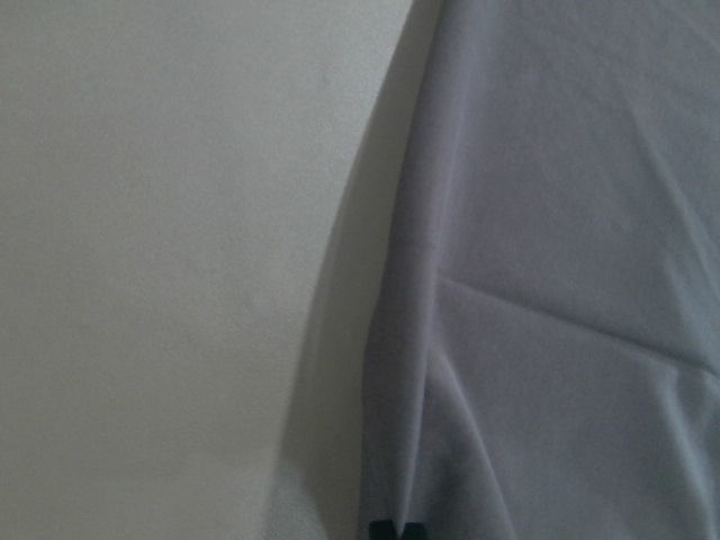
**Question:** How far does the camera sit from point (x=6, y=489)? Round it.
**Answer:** It's about 6 inches away.

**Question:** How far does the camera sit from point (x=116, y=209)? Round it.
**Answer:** It's about 6 inches away.

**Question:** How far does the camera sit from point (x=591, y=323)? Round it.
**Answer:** It's about 9 inches away.

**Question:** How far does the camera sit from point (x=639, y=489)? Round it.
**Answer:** It's about 9 inches away.

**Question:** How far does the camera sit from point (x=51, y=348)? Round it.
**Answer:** It's about 6 inches away.

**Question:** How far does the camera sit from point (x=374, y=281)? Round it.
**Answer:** It's about 8 inches away.

